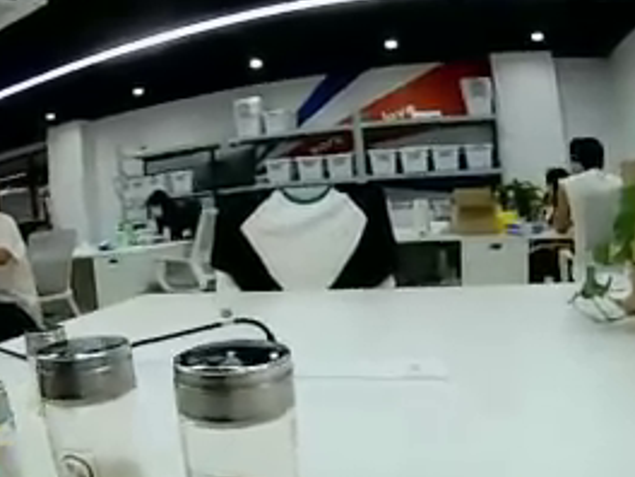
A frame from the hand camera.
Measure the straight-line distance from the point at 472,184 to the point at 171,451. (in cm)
481.0
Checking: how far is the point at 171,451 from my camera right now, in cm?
37.0
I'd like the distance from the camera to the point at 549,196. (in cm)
325.2
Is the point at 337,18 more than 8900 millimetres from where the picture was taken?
no
